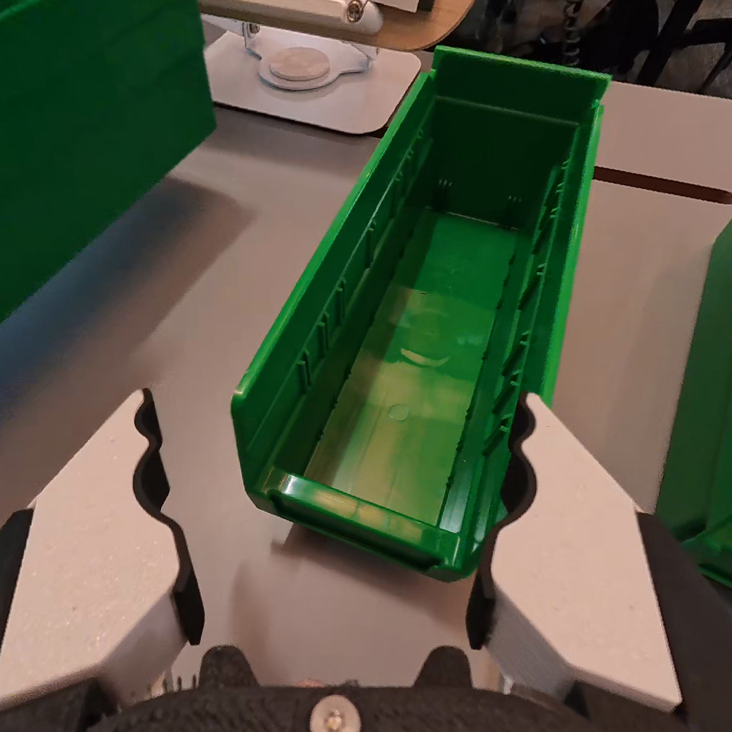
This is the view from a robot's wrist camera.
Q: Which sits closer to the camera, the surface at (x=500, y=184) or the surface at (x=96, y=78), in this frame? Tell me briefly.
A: The surface at (x=96, y=78) is closer to the camera.
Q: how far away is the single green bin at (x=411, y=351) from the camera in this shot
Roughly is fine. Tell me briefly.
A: I'd say 29cm.
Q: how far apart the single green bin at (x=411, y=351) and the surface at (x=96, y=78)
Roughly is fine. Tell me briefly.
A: Close to 23cm.
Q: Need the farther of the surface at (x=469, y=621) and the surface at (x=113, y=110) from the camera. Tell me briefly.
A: The surface at (x=113, y=110) is deeper.
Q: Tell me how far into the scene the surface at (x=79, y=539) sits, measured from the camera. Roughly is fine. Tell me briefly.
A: The depth is 7cm.
